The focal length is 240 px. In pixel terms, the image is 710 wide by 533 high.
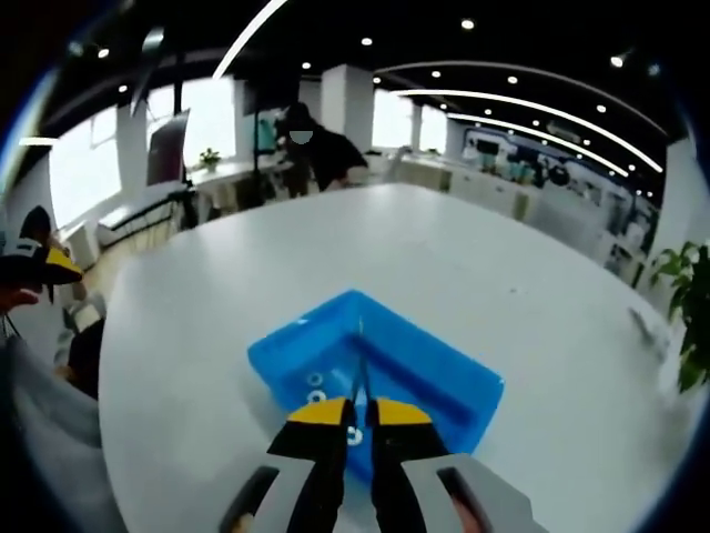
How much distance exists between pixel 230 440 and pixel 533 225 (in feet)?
4.982

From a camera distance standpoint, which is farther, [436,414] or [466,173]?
[466,173]

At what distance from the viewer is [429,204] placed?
759 millimetres

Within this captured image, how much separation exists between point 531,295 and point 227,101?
451.2cm

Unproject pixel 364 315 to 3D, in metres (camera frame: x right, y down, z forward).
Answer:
(0.006, 0.033, 0.230)

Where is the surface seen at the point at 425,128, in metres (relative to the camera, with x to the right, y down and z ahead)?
(1.576, -3.629, 4.502)

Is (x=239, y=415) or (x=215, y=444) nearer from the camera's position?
(x=215, y=444)

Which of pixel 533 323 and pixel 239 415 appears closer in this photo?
pixel 239 415

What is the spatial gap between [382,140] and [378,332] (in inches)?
194.86

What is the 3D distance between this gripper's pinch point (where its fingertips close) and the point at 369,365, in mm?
96

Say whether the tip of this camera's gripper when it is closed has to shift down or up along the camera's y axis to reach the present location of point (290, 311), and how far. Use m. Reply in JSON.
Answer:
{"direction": "up", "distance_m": 0.026}

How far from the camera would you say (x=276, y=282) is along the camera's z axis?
335mm

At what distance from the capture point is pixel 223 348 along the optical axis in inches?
8.84

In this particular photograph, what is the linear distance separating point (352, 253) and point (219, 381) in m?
0.300

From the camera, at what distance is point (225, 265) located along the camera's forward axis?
1.206 ft

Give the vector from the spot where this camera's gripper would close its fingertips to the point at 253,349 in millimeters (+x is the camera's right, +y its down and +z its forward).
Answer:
(-86, -10, 40)

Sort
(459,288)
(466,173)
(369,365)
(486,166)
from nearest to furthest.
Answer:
(369,365)
(459,288)
(466,173)
(486,166)

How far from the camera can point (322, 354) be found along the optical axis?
0.225m

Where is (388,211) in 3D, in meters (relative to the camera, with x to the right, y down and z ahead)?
(0.087, -0.203, 0.647)

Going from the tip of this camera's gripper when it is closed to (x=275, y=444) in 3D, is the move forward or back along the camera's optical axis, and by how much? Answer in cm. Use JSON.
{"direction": "back", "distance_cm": 6.6}

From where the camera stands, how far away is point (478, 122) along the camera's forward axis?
13.315ft

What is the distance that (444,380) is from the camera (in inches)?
7.22

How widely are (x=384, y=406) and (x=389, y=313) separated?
4.79 inches

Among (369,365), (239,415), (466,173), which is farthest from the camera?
(466,173)

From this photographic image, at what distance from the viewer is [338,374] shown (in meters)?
0.209

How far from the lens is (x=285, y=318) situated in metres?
0.274

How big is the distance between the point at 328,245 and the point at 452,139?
6060 mm
